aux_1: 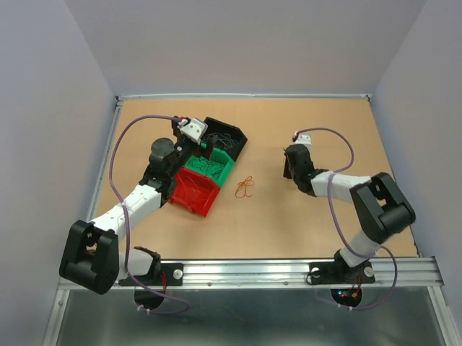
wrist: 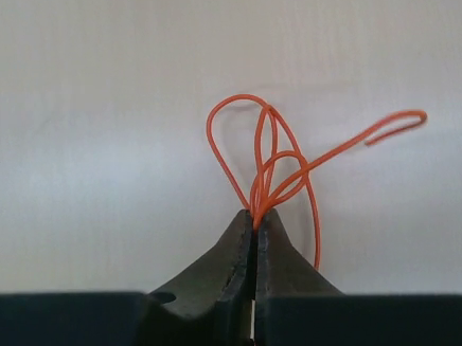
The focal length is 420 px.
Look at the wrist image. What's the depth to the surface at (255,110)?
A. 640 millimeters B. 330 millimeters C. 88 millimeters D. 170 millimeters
D
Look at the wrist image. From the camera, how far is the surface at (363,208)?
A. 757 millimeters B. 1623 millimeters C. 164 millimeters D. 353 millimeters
C
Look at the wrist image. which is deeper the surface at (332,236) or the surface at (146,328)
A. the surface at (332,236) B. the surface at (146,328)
A
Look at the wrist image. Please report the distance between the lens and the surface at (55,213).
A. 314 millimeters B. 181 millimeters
B
